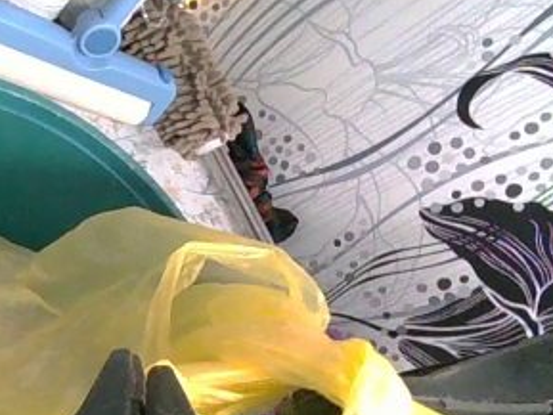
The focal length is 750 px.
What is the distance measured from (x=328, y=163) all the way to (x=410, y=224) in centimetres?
12.5

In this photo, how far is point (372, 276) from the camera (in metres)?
0.935

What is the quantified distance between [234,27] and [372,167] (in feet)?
0.835

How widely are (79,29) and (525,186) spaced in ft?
1.582

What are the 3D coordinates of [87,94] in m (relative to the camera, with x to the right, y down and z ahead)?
(-0.187, -0.112, 0.733)

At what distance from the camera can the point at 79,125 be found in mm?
328

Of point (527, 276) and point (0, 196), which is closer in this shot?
point (0, 196)

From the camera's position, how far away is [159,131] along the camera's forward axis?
834 mm

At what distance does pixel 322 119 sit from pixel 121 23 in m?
0.317

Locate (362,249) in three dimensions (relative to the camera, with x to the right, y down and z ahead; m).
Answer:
(0.102, 0.053, 0.936)

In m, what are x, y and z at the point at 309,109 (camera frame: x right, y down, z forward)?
(0.036, -0.117, 0.945)

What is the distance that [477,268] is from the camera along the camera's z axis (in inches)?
34.28

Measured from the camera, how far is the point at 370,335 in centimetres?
94.8

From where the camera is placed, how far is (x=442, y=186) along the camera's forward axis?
2.873 feet

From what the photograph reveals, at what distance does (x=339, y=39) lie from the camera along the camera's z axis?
912 millimetres

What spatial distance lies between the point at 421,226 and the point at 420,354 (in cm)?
15.6

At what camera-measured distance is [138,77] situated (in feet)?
2.463

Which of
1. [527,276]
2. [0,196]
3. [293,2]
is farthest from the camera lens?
[293,2]

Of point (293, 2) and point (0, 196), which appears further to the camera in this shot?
point (293, 2)

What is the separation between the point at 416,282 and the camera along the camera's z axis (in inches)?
35.78

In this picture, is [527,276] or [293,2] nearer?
[527,276]

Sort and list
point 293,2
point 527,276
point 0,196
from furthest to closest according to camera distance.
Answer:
point 293,2, point 527,276, point 0,196

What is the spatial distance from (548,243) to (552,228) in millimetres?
17
